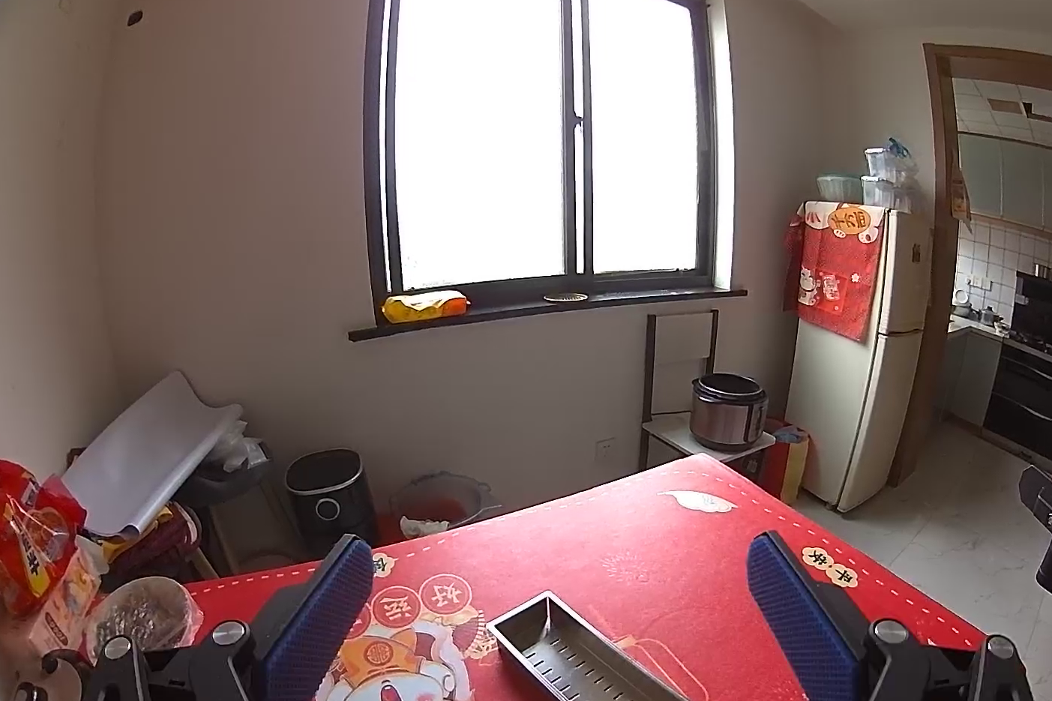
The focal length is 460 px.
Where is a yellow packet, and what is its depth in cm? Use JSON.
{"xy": [424, 305], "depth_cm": 127.1}
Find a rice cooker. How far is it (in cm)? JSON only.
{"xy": [729, 411], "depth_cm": 147.0}
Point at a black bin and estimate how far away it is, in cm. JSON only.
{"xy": [331, 497], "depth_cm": 106.9}
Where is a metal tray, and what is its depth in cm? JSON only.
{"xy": [603, 684], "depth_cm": 45.3}
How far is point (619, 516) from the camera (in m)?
0.757
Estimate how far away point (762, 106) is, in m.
1.587
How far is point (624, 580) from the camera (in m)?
0.614
